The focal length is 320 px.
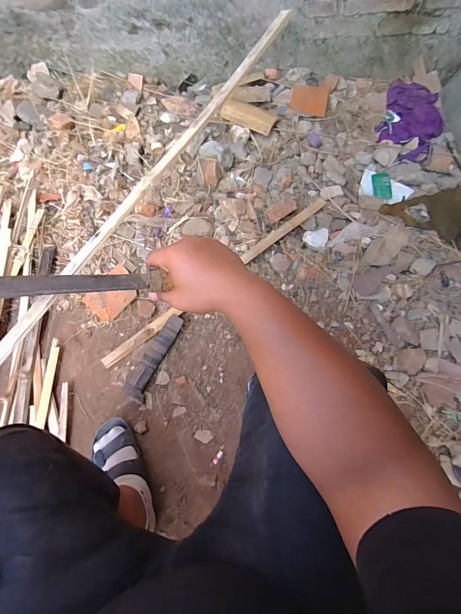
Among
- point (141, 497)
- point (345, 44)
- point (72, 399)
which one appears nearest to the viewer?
point (141, 497)

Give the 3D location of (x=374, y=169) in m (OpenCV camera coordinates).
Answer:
(0.483, -0.460, 1.062)

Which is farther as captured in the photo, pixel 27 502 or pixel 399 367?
pixel 399 367

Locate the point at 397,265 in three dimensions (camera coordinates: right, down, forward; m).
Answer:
(0.477, -0.119, 0.905)

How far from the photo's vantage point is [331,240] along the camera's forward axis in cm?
95.5

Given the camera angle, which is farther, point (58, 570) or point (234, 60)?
point (234, 60)

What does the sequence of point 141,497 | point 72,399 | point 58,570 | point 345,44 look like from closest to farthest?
1. point 58,570
2. point 141,497
3. point 72,399
4. point 345,44

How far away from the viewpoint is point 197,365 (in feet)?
2.768

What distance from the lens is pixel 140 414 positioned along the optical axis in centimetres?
79.6

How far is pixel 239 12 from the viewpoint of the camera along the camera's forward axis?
1.021m

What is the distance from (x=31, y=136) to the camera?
110.5 centimetres

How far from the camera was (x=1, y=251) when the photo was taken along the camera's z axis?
0.955m

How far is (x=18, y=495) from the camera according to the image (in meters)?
0.364

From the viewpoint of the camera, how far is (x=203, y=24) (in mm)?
1064

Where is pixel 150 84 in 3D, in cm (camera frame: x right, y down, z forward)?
(-30.4, -85.3, 121.2)

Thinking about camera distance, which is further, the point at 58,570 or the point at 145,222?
the point at 145,222

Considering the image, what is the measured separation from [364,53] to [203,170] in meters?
0.740

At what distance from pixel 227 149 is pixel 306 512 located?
0.989 metres

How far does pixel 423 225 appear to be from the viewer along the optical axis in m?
0.945

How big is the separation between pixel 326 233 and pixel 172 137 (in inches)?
24.42

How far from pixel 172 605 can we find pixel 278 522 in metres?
0.125

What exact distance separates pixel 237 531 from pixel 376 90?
1.414 metres

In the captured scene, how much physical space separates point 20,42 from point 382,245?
1.468 m
